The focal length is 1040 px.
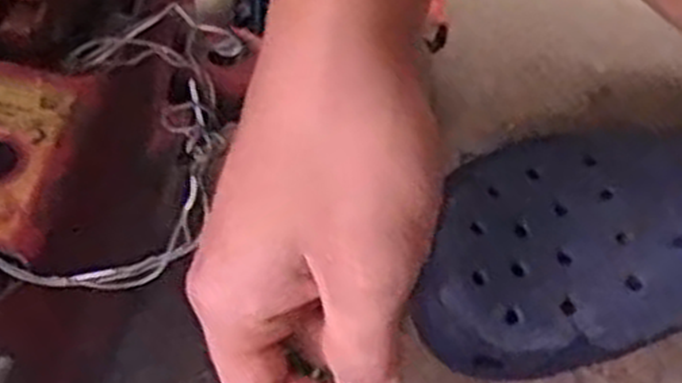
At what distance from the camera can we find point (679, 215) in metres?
0.498

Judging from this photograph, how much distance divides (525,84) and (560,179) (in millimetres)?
115

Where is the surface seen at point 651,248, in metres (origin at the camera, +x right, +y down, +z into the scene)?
(0.143, 0.026, 0.495)

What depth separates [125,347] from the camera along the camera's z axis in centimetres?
50.3

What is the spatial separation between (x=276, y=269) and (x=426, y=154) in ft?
0.184

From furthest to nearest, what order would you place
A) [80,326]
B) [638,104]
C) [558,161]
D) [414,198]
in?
1. [638,104]
2. [558,161]
3. [80,326]
4. [414,198]

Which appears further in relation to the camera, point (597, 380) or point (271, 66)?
point (597, 380)

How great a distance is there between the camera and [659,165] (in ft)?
1.727

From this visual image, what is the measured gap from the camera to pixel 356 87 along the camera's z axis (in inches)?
11.92

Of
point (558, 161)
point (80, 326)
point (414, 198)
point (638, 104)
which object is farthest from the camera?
point (638, 104)

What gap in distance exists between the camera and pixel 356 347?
314mm

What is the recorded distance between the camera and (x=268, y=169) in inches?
12.25

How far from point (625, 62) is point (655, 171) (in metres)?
0.145

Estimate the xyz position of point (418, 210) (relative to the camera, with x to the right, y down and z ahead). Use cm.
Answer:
(2.2, 0.6, 30.6)

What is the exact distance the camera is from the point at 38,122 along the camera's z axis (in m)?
0.443

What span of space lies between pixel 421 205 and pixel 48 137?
20.2 cm

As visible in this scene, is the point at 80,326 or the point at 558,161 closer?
the point at 80,326

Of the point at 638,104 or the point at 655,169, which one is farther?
the point at 638,104

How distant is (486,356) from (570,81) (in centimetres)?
21.4

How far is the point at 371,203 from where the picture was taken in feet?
0.983

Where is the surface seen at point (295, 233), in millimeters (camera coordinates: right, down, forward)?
(-13, 12, 305)

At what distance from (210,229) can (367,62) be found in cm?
7.4

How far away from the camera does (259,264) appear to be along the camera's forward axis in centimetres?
31.3
